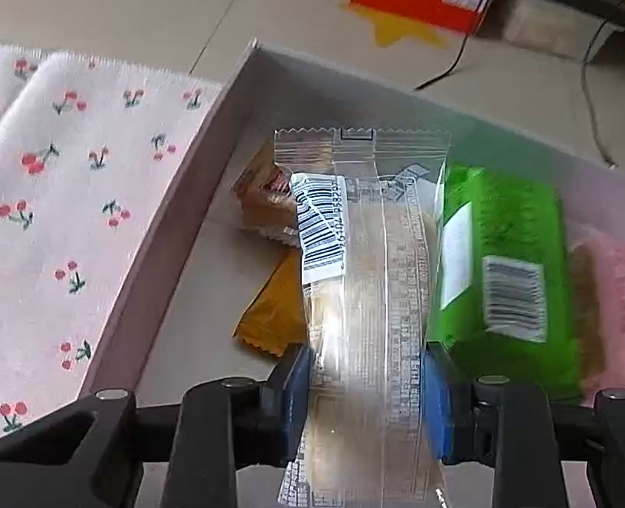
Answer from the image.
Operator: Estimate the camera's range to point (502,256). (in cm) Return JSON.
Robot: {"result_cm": 19.4}
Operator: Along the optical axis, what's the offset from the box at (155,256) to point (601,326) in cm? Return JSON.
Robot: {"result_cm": 3.2}
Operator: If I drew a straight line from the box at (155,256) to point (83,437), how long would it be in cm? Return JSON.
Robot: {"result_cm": 9.7}
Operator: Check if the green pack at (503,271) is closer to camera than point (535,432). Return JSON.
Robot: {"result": false}
